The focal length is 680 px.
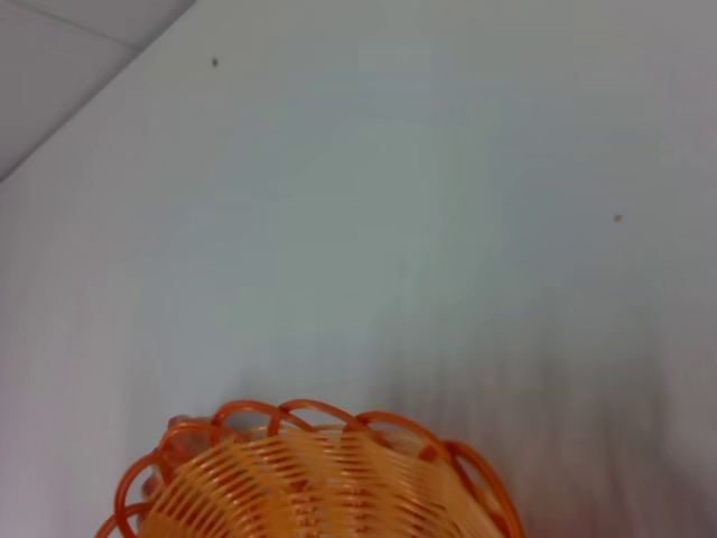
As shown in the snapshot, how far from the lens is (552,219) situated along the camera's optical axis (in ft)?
0.775

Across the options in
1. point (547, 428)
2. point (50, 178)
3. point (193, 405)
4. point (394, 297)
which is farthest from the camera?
point (50, 178)

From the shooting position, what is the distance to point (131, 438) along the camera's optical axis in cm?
44.8

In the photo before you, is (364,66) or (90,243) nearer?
(364,66)

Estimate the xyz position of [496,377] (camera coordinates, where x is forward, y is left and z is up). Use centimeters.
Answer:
(24.4, -4.7, -3.8)

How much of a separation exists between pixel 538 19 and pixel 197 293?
25.3 centimetres

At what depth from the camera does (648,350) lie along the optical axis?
0.206m

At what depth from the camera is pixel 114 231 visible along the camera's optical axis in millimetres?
518

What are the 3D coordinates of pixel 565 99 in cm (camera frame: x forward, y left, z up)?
(24.0, -7.0, 6.0)

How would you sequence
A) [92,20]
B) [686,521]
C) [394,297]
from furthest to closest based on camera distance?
[92,20]
[394,297]
[686,521]

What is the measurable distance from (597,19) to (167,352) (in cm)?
31.5

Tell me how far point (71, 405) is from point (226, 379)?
22.4cm

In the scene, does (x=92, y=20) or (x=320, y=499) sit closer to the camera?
(x=320, y=499)

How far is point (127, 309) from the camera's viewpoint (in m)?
0.481

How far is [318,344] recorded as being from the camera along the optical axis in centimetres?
32.1

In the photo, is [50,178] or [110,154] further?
[50,178]

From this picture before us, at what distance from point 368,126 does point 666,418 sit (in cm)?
18.3

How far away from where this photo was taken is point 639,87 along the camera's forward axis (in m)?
0.220

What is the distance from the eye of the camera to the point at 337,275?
0.318 meters

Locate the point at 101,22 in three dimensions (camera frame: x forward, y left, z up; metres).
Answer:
(0.482, 0.186, 0.174)

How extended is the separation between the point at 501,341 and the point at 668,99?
9.6 cm

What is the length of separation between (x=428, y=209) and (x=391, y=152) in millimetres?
38

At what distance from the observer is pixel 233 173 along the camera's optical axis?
401 millimetres
